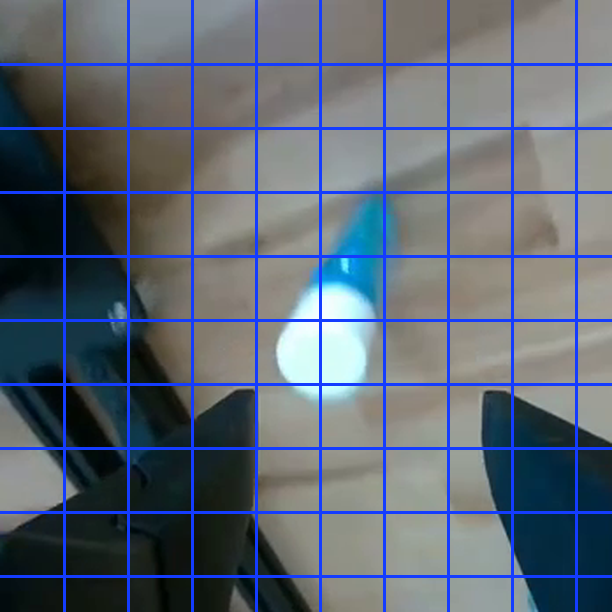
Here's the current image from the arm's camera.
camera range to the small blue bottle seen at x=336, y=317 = 5 inches.
